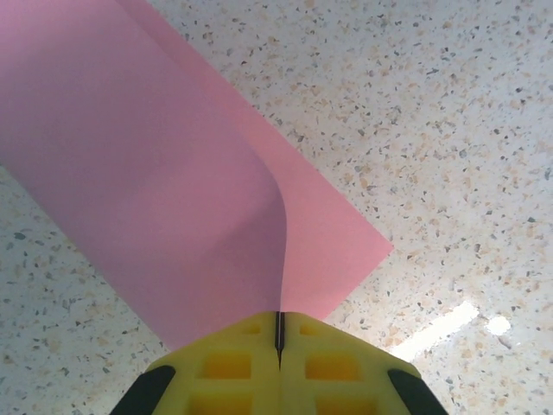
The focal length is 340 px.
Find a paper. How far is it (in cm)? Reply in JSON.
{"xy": [208, 222], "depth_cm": 14.3}
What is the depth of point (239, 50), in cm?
14.8
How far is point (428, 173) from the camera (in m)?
0.143
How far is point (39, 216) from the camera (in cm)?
14.5
